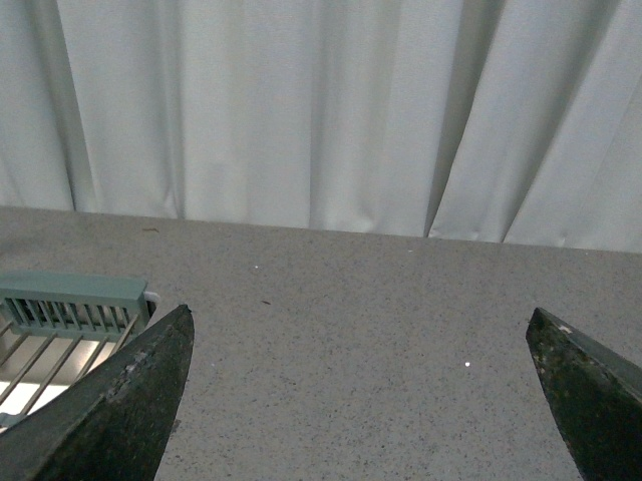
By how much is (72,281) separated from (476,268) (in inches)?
21.26

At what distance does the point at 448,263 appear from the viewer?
0.597 meters

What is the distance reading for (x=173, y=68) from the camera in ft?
1.752

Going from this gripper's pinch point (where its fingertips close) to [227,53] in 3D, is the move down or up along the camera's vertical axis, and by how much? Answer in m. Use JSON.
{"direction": "up", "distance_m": 0.269}

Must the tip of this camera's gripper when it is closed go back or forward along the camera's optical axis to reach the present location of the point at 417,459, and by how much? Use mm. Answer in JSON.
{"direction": "forward", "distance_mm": 245}

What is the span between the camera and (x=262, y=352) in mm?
434

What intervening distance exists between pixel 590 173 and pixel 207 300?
555 millimetres

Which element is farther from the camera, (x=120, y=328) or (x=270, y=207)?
(x=270, y=207)

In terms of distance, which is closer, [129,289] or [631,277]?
[129,289]

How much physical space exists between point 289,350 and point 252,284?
123 mm

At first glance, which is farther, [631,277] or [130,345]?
[631,277]

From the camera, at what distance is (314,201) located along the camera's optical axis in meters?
0.630

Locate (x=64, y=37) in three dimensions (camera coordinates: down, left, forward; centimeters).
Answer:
(-27.2, 33.3, 51.6)

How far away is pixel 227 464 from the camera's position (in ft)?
1.092

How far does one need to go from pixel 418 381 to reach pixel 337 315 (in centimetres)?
12.3

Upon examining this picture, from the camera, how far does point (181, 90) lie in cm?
54.1

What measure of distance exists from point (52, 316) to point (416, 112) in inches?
20.62

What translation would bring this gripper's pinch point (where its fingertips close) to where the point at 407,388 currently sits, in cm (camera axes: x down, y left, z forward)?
(12.3, -8.0, 30.5)

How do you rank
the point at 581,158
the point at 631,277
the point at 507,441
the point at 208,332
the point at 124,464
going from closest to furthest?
the point at 124,464, the point at 507,441, the point at 208,332, the point at 581,158, the point at 631,277

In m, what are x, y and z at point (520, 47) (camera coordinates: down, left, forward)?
(-0.241, -0.242, 0.480)

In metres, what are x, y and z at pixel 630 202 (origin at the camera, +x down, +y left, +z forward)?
(-0.066, -0.471, 0.602)

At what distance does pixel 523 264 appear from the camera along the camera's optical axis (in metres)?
0.609

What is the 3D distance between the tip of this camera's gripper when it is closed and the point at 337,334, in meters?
0.371

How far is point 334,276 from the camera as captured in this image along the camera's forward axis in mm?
553

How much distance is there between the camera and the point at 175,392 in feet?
0.290

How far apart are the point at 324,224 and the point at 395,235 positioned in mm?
117

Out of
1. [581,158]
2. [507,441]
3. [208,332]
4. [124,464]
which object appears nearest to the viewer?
[124,464]
